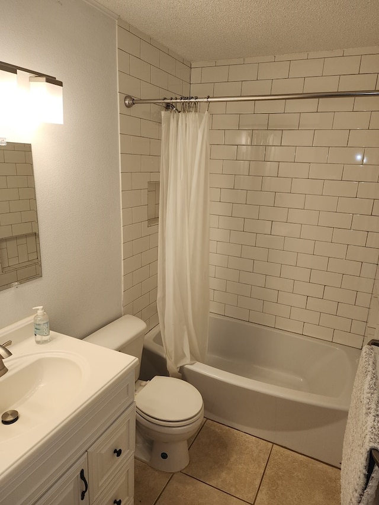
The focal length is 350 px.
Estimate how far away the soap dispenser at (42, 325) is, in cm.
152.1
